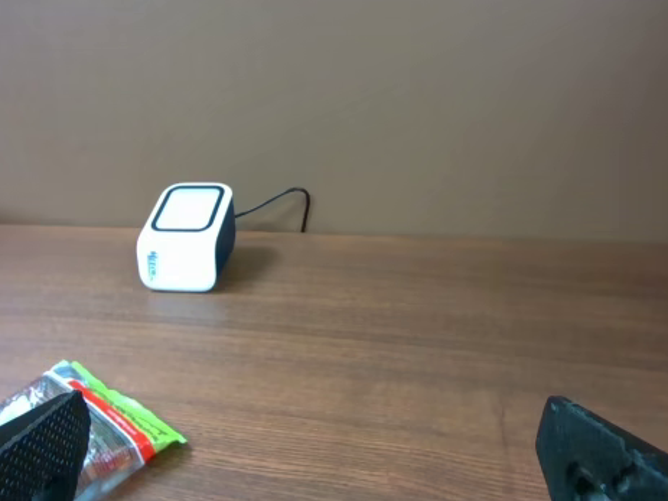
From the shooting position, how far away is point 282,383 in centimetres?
37.6

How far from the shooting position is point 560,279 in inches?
20.36

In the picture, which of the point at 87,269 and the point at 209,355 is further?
the point at 87,269

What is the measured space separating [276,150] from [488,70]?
0.881ft

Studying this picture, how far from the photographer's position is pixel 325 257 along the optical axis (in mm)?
575

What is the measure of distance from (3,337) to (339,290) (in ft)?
1.101

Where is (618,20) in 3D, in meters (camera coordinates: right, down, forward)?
(0.293, -0.237, 0.490)

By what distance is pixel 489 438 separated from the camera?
32.6cm

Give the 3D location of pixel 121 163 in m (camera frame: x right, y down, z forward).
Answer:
(-0.298, -0.121, 0.641)

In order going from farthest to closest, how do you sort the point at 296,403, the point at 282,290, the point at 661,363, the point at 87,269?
the point at 87,269 → the point at 282,290 → the point at 661,363 → the point at 296,403

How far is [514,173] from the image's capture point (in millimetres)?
577

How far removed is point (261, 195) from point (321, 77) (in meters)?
0.175

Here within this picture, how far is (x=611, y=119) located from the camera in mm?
535

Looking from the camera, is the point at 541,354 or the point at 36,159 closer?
the point at 541,354

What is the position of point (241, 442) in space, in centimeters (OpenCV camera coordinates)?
(-6.4, 13.3, 32.2)

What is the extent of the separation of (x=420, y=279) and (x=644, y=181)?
0.294m

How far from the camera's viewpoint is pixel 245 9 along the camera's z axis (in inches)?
20.87

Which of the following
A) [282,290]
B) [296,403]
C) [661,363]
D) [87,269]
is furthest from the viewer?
[87,269]

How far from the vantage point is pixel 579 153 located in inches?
21.89

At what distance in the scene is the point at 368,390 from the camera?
1.209 feet

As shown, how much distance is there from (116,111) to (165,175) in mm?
103

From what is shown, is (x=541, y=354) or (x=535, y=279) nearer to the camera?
(x=541, y=354)

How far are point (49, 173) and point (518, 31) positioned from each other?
2.125 feet
